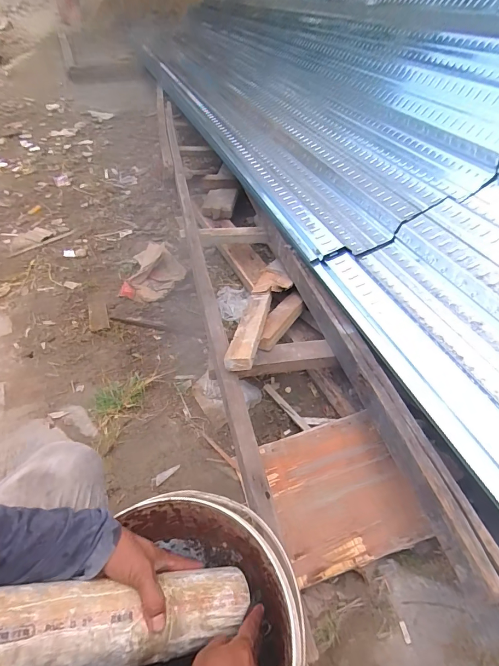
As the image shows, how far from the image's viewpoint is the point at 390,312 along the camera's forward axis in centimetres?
87.8

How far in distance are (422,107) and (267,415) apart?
116.6 cm

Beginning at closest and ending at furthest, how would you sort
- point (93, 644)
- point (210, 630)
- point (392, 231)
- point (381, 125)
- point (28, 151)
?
point (93, 644)
point (210, 630)
point (392, 231)
point (381, 125)
point (28, 151)

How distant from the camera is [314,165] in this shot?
4.495ft

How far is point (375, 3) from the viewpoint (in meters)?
1.827

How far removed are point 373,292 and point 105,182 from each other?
161.9cm

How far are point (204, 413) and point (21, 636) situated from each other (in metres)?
0.680

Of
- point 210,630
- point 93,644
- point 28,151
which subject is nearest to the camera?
point 93,644

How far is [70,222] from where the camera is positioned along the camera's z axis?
168.4cm

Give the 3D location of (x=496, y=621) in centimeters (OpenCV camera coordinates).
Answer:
(45.3, 52.9, 68.1)

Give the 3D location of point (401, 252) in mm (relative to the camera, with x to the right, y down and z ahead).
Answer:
(426, -225, 1040)

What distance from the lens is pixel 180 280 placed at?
136.3 cm

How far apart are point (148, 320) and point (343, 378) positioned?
0.654m

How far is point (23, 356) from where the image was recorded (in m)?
1.108

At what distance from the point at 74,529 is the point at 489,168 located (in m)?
1.296

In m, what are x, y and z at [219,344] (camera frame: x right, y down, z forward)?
(-0.070, 0.027, 0.867)

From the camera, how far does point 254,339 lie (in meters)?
0.833

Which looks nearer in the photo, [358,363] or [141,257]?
[358,363]

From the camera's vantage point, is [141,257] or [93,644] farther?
[141,257]

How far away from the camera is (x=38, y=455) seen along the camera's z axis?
587 mm

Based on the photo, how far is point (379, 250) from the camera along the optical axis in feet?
3.525

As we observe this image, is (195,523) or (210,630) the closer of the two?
(210,630)

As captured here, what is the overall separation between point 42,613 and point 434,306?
92.7 centimetres
